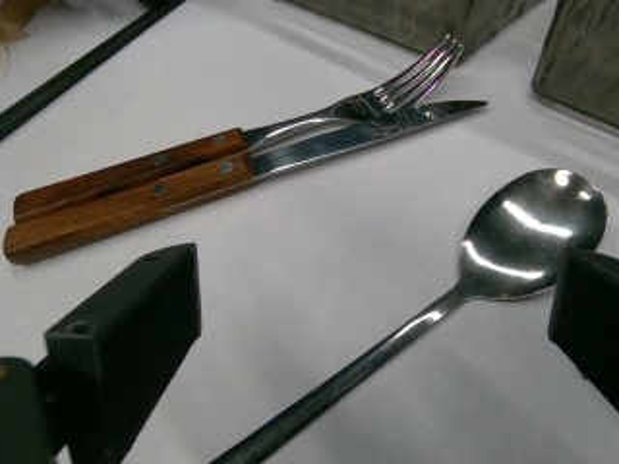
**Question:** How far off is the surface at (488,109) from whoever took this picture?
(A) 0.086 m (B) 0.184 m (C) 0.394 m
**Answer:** B

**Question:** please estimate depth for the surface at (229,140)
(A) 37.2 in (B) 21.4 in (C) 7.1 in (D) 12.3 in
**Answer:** C

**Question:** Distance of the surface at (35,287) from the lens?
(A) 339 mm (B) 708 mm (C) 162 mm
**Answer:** C

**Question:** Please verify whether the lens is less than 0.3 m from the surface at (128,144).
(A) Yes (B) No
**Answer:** A

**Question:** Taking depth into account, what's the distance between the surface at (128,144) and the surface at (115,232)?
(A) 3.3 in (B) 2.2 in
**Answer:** B

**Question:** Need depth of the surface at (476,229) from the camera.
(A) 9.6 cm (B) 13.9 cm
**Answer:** B

